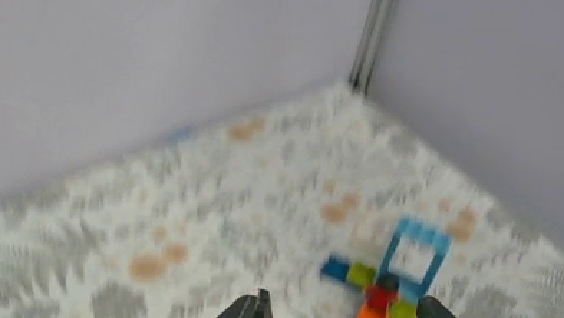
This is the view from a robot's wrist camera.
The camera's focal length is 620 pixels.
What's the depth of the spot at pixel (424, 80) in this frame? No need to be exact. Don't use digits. one hundred five centimetres
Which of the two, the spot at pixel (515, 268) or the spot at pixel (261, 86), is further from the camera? the spot at pixel (261, 86)
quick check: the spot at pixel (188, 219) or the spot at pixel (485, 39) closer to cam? the spot at pixel (188, 219)
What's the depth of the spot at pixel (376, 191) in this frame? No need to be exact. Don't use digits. ninety centimetres
